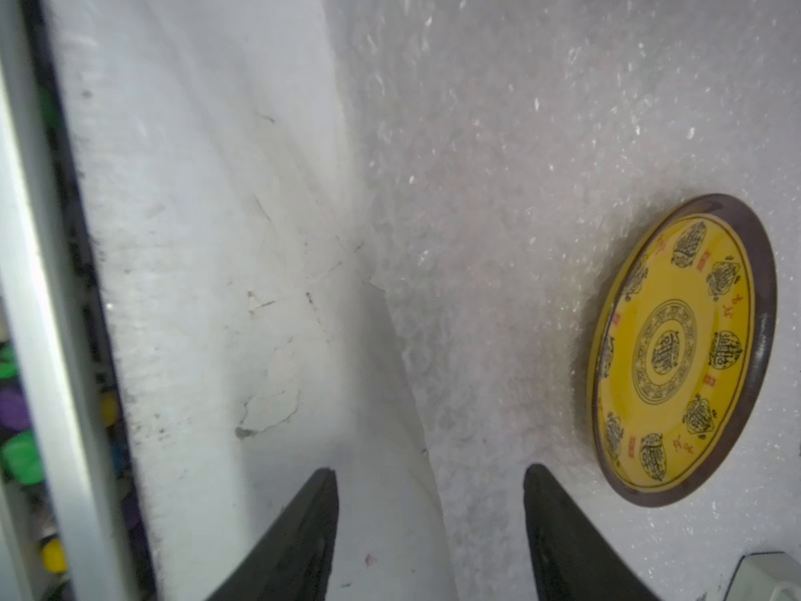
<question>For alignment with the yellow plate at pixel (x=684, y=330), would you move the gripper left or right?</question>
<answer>Looks like right.</answer>
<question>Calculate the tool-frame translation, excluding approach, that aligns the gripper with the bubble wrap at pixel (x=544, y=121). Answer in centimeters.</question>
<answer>The in-plane displacement from the gripper axis to the bubble wrap at pixel (x=544, y=121) amounts to 4.6 cm to the right and 8.7 cm up.</answer>
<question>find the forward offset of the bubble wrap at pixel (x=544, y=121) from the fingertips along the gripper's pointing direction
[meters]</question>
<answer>0.090 m more.</answer>
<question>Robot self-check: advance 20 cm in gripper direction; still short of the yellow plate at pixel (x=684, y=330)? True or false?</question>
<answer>False</answer>
